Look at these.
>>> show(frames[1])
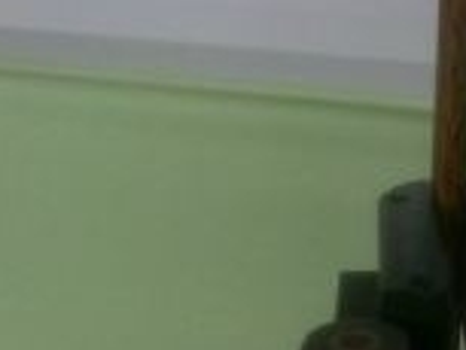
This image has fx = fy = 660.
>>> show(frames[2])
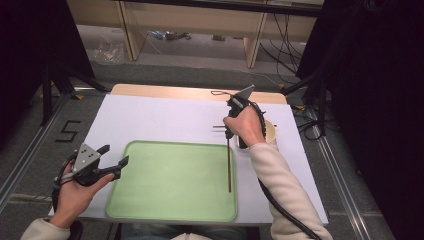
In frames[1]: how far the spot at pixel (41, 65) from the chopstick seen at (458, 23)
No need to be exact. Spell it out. Eighteen centimetres
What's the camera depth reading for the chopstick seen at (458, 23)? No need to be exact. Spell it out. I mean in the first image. Nine centimetres
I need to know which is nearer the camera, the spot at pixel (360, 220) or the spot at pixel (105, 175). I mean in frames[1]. The spot at pixel (360, 220)
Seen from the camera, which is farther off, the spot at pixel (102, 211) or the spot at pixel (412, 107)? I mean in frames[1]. The spot at pixel (102, 211)
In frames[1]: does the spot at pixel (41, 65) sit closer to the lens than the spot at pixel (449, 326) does Nope
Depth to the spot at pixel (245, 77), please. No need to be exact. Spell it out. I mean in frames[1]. Twenty-one centimetres
